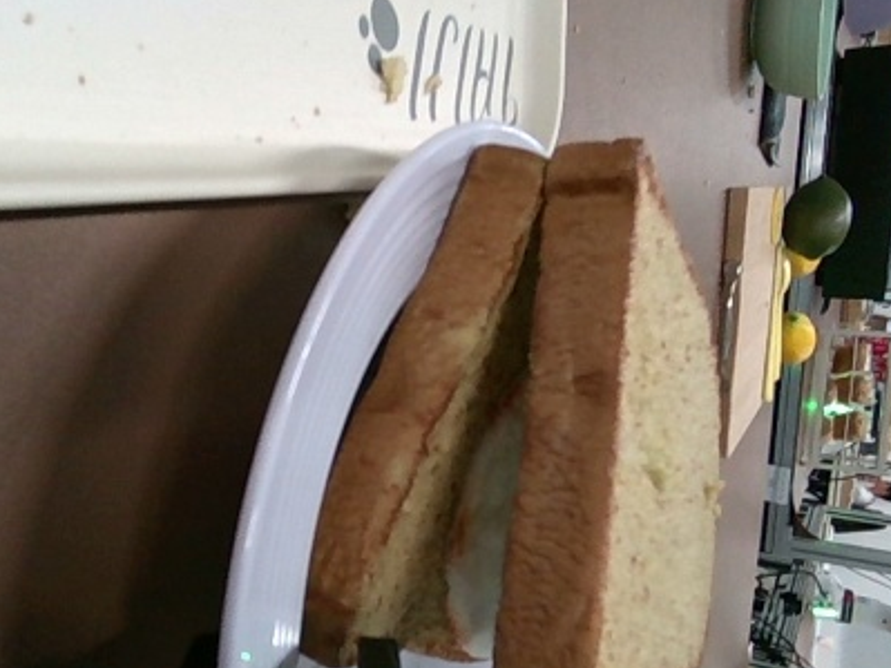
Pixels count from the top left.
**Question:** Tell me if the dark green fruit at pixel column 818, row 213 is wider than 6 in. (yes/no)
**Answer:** No.

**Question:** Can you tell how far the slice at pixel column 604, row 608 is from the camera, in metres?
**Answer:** 0.154

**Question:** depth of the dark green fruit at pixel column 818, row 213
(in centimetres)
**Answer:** 89.2

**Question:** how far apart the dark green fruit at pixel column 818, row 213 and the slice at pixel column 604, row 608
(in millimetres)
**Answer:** 888

